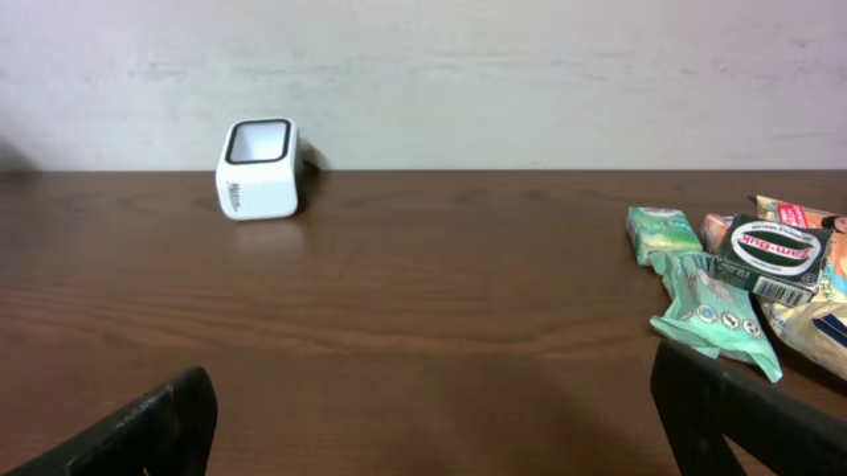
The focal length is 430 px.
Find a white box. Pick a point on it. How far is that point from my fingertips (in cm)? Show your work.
Where the fingertips would meet: pixel (418, 393), depth ≈ 9.5 cm
White box: pixel (258, 168), depth ≈ 47.8 cm
Ahead = object depth - fingertip depth = 47.8 - 9.5 = 38.3 cm
Right of the fingertips ≈ -17.9 cm
Down from the fingertips ≈ -11.0 cm
Straight-line distance = √(ahead² + right² + down²) = √(38.3² + (-17.9)² + (-11.0)²) = 43.7 cm
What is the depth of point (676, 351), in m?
0.09
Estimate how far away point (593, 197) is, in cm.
53.2
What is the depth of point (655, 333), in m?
0.33
